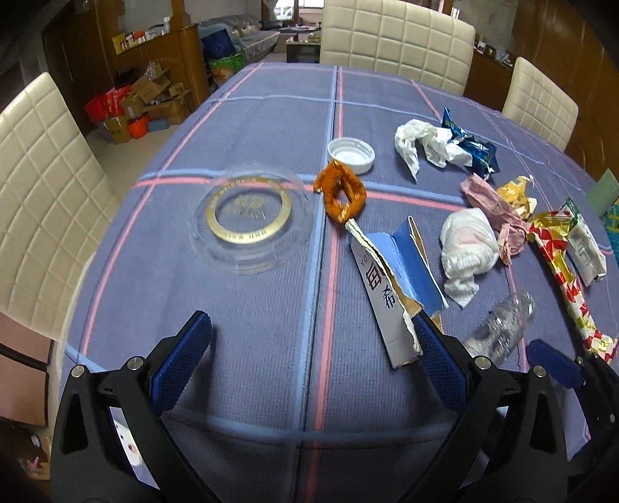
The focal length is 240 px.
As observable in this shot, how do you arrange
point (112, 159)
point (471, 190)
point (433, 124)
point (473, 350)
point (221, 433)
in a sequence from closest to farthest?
point (221, 433), point (473, 350), point (471, 190), point (433, 124), point (112, 159)

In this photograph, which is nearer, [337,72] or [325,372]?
[325,372]

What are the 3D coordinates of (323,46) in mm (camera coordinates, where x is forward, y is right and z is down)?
(416, 34, -481)

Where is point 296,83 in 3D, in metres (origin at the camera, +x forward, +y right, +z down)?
(0.296, -0.018, -0.248)

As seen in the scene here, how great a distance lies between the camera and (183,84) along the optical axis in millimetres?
1490

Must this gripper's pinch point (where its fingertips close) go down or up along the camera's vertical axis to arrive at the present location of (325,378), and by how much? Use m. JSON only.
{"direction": "down", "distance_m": 0.030}

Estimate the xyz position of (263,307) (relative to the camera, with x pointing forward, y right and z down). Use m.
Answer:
(0.125, -0.024, 0.032)

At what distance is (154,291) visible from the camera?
0.12m

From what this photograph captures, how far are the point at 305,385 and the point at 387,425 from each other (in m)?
0.05

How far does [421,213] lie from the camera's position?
0.543 ft

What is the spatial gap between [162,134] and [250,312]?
215.1 centimetres

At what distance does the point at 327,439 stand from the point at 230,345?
0.07 m

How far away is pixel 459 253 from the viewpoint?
122mm

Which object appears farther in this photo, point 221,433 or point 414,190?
point 414,190

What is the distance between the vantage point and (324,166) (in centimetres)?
18.7

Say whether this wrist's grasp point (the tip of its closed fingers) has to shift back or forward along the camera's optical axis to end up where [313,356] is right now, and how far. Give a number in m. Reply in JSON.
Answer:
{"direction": "back", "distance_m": 0.018}

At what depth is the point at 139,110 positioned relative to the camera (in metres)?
1.41

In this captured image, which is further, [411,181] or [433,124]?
[433,124]

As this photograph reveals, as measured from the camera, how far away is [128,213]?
0.518 feet

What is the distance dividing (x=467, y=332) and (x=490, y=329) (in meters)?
0.02

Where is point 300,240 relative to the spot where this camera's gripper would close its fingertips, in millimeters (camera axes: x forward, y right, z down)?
(18, -5, -40)

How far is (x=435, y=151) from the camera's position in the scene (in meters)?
0.19

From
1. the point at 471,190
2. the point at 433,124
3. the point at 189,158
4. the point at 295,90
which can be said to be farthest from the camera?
the point at 295,90

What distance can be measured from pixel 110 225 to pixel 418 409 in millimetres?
258

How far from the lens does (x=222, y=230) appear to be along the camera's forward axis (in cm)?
14.4

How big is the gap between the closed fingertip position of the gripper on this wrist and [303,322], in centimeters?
1.0

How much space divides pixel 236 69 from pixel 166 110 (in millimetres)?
849
